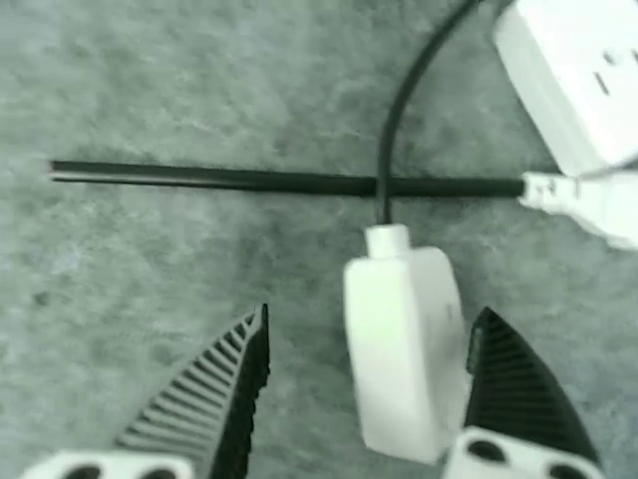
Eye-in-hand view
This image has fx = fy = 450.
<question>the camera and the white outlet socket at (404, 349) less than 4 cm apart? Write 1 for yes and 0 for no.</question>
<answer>0</answer>
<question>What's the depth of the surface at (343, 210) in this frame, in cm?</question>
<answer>13.1 cm</answer>
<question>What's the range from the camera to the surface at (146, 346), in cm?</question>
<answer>12.9 cm</answer>
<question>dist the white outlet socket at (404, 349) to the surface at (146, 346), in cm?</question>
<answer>7.3 cm</answer>
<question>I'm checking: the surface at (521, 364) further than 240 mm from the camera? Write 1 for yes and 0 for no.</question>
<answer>0</answer>
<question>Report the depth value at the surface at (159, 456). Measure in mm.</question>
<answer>73 mm</answer>
